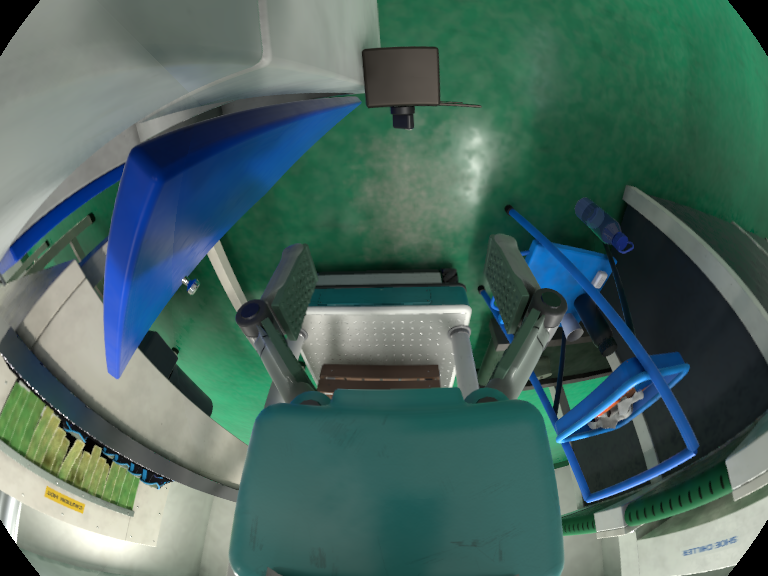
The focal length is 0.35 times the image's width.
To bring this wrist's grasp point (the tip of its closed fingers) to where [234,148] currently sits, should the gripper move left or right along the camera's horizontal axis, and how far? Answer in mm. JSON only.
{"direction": "left", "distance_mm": 85}

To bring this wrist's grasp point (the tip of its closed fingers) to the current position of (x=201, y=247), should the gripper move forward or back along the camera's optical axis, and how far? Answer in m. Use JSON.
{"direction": "forward", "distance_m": 0.161}

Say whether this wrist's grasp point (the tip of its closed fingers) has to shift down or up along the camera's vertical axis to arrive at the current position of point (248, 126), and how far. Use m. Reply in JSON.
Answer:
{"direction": "up", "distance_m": 0.075}

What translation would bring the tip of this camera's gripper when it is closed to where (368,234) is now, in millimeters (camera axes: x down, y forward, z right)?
(-161, 737, -58)

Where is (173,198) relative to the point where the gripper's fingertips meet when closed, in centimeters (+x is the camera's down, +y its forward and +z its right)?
(-2.4, -4.8, -9.9)

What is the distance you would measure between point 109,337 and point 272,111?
22.4 cm

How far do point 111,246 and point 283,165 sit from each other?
39.3cm

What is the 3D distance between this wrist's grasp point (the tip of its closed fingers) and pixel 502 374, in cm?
7.9

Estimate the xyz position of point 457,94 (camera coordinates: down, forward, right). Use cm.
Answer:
(-51.2, 56.9, 19.4)

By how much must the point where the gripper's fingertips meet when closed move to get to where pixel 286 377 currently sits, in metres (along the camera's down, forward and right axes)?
(0.043, -0.058, -0.038)

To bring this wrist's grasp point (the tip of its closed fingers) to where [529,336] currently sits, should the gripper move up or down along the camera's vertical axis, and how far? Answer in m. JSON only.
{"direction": "down", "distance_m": 0.031}

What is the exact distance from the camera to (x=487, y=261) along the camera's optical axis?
13.2 centimetres

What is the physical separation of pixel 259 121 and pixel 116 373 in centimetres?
32.7

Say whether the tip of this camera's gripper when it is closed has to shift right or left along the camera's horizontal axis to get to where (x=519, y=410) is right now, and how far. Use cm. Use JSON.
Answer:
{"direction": "right", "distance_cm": 2.2}

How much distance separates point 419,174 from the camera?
2.400ft

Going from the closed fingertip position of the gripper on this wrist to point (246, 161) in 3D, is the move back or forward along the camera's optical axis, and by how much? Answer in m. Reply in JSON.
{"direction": "forward", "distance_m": 0.025}

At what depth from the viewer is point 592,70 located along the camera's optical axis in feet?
1.425

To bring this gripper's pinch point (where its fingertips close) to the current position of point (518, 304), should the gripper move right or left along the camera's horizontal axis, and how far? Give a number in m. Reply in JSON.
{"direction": "right", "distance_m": 0.045}

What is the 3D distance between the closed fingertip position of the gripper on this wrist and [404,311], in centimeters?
63.2

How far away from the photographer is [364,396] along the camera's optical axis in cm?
6.2
